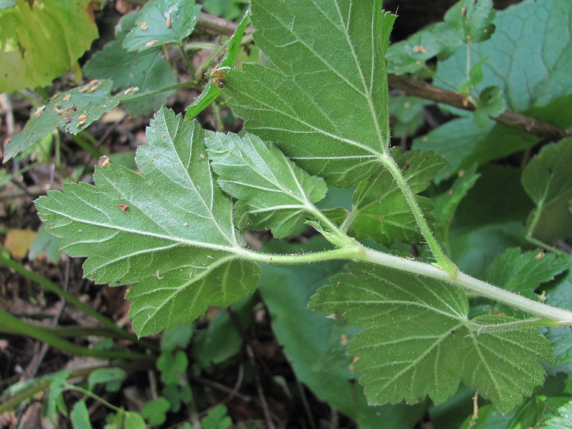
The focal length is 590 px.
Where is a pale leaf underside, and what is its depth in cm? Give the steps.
Location: (156, 228)
Opposite edges: (108, 166), (214, 304)
Size in pixels = sqrt((214 - 108)^2 + (304 - 166)^2) = 174 px
Actual size ≈ 4.1 cm
Distance = focal length * actual size / size in pixels = 590 * 4.1 / 174 = 13.9 cm
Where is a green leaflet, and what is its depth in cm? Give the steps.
Location: (430, 339)
Opposite edges: (313, 296), (541, 380)
Size in pixels = sqrt((541 - 313)^2 + (380 - 296)^2) = 243 px
Actual size ≈ 6.3 cm
Distance = focal length * actual size / size in pixels = 590 * 6.3 / 243 = 15.3 cm
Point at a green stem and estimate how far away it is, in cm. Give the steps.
Location: (418, 216)
Opposite edges: (384, 153), (453, 279)
Size in pixels = sqrt((453 - 384)^2 + (279 - 153)^2) = 144 px
Actual size ≈ 3.3 cm
Distance = focal length * actual size / size in pixels = 590 * 3.3 / 144 = 13.5 cm
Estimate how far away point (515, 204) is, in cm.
22.7
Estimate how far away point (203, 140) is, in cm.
14.1
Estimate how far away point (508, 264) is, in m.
0.176
